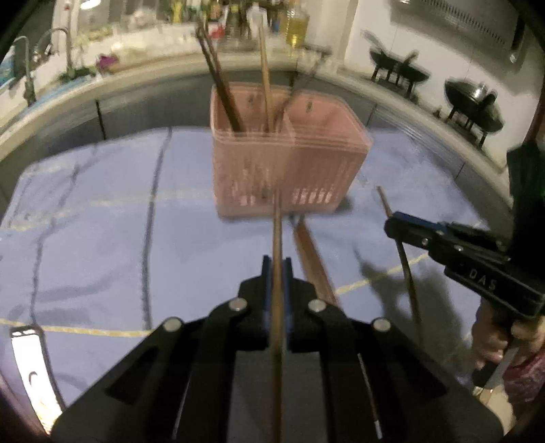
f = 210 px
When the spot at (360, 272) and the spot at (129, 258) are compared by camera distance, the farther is the spot at (360, 272).
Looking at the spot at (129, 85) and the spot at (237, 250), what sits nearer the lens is the spot at (237, 250).
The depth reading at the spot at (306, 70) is 70 cm.
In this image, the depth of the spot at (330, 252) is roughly 23 cm.
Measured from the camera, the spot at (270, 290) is 9 cm away.
